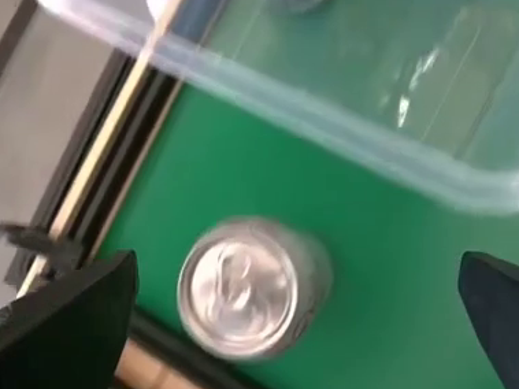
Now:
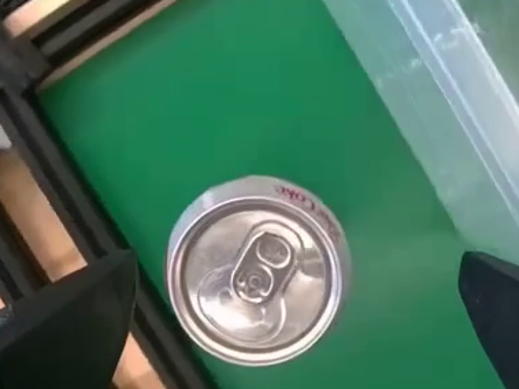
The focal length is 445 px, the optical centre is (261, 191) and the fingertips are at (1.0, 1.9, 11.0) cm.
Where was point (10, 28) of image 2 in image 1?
[52, 236]
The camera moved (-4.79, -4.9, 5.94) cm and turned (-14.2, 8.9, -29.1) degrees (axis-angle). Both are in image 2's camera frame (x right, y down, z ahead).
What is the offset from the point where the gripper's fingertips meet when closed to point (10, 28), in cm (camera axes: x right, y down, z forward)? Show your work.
Same point in image 1: (52, 236)
Lens distortion: small
Without the rotation = (52, 236) rotated by (14.2, -8.9, 29.1) degrees = (-12, -13)
Parallax in y = -13 − 28 = -41 px
Pixels from centre = -13 − 191 = -204 px
Depth = (focal length × move down − pixels from centre × move ahead) ÷ parallax = (445 × (-4.9) − (-204) × 5.94) ÷ (-41) = (-2180.5 − (-1211.76)) ÷ (-41) = -968.74 ÷ (-41) = 23.6 cm
Right of the camera ≈ -13.4 cm
Down from the camera ≈ -8.8 cm
From the fingertips = (right, down, depth) − fingertips = (-13.4, -8.8, 23.6) − (1.0, 1.9, 11.0) = (-14.4, -10.7, 12.6) cm
Is that point where the fingertips would close? no
